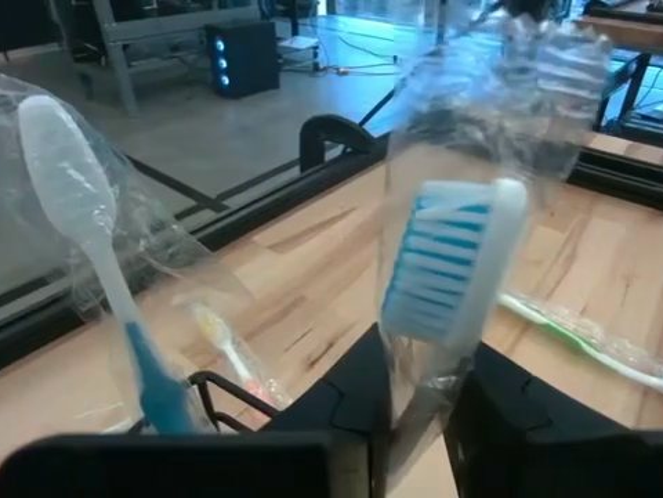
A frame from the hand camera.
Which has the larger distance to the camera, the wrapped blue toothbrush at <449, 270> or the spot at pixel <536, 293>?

The spot at pixel <536, 293>.

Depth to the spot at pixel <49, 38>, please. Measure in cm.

422.1 cm.

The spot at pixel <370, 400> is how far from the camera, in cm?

6.5 cm.

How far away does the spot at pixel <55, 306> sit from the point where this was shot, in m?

0.309 m.

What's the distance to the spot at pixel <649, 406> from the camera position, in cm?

24.6 cm.

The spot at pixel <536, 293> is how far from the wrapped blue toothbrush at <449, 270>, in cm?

29.4 cm.

